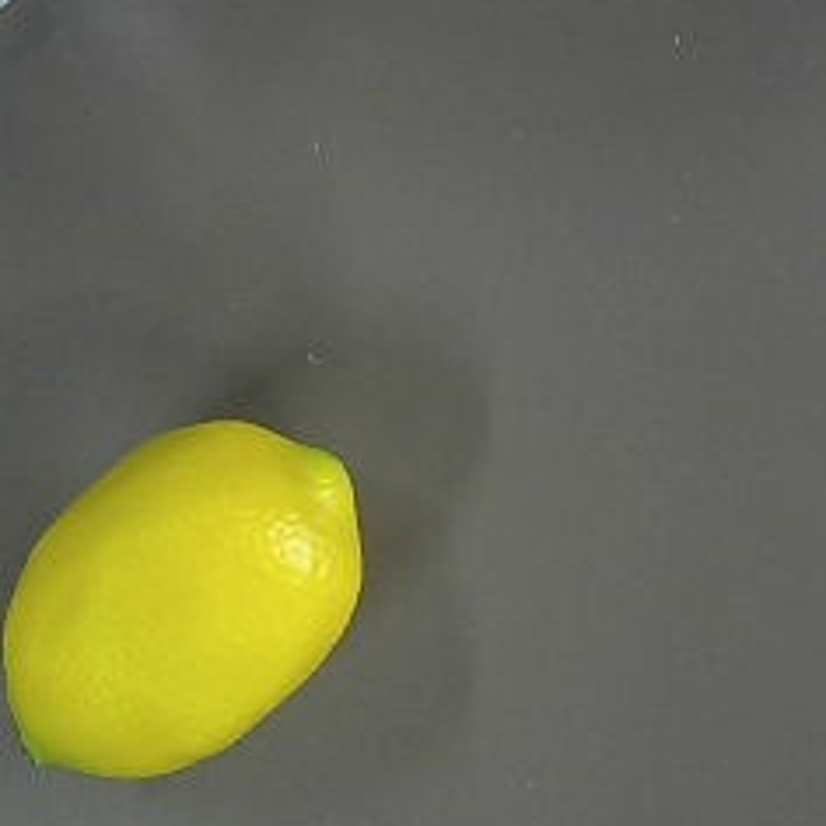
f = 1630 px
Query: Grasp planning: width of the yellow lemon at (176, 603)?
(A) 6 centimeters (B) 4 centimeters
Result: A
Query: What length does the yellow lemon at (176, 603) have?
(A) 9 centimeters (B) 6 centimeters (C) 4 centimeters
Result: A
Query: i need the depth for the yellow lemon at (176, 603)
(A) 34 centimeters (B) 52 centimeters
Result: A
